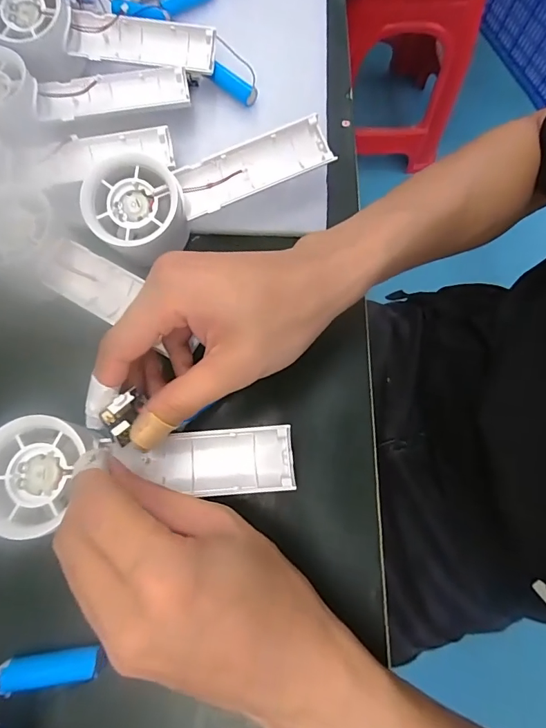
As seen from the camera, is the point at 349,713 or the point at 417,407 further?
the point at 417,407

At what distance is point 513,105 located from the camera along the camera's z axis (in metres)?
1.361

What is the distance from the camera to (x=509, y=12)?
1292mm

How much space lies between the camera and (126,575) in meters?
0.149

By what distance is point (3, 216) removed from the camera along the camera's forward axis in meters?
0.244

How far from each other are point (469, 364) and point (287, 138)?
26.4cm

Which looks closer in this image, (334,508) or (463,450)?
(334,508)

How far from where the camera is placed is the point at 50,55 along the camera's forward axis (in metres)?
0.280

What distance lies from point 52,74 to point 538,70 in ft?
4.951

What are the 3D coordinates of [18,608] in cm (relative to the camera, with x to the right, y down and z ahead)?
(-15.9, 15.1, 27.0)

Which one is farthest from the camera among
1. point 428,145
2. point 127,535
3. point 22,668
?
point 428,145

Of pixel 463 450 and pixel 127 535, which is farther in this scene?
pixel 463 450

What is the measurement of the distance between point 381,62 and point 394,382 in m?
1.358

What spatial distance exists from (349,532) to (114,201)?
0.838 ft

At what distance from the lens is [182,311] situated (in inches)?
7.19

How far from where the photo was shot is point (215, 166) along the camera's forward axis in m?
0.268

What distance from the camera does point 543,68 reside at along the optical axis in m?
1.244

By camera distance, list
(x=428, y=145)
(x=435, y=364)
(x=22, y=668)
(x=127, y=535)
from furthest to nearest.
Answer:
(x=428, y=145) → (x=435, y=364) → (x=22, y=668) → (x=127, y=535)

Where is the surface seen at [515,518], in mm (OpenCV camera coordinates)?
(191, 119, 358)

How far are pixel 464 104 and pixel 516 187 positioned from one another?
1.420 meters

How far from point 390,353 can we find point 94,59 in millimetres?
374

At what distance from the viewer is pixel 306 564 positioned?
0.271 meters

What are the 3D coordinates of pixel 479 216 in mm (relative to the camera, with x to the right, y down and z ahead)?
(137, -100, 288)
